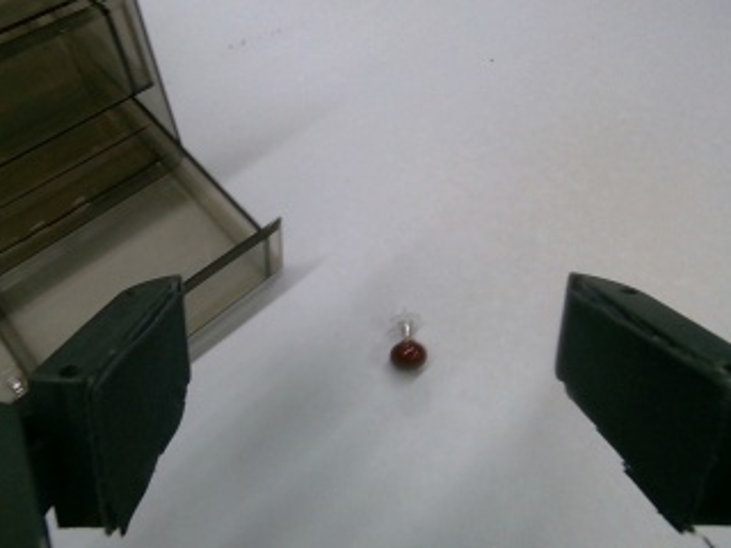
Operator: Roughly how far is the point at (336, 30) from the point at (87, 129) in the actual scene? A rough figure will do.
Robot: 13 cm
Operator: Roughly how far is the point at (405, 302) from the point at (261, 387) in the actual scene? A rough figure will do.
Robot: 6 cm
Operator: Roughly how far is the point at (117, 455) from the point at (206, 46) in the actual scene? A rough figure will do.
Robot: 20 cm
